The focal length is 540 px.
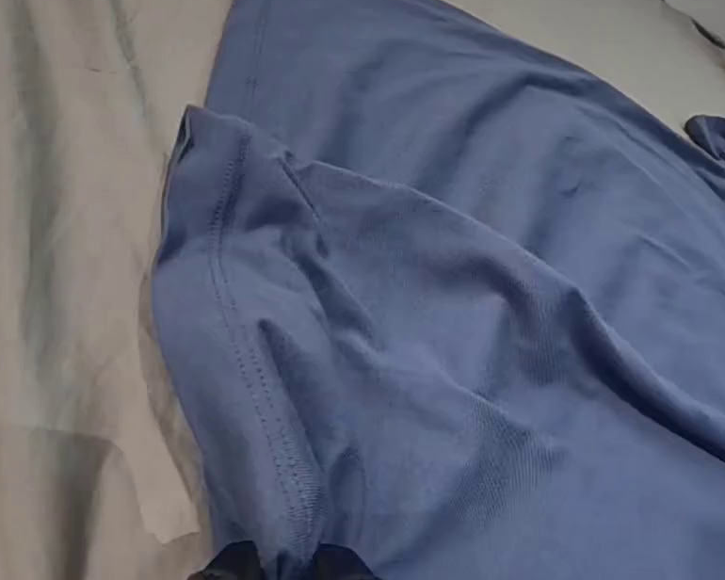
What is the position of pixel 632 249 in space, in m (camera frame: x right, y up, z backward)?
(0.153, 0.023, -0.281)

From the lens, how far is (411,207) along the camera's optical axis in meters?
0.21

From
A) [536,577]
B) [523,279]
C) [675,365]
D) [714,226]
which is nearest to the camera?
[536,577]

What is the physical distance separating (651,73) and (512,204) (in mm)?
461

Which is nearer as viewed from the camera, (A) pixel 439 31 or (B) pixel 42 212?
(B) pixel 42 212

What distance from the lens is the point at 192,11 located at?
0.757 ft

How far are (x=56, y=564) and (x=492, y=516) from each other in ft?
0.43

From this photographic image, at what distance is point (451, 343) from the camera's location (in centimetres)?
18.9

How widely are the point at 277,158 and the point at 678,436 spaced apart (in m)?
0.21

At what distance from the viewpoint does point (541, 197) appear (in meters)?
0.27

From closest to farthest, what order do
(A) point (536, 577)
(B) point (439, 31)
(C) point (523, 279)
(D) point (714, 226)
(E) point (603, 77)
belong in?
(A) point (536, 577)
(C) point (523, 279)
(B) point (439, 31)
(D) point (714, 226)
(E) point (603, 77)

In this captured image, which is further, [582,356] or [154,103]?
[582,356]

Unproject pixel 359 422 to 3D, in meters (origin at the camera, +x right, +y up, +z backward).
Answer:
(-0.001, -0.039, -0.153)

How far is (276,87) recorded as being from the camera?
221mm

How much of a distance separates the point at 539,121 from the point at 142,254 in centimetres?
25.5

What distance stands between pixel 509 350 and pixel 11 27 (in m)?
0.24

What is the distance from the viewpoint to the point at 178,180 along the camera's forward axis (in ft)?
0.56

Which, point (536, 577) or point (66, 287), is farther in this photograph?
point (536, 577)

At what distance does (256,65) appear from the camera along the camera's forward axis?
22.4cm

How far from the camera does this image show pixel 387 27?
299 mm

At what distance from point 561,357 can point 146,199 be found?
0.17 metres

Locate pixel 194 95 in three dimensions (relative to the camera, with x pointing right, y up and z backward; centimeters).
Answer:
(-6.5, 7.9, -19.8)

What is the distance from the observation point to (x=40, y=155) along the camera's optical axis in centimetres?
15.4
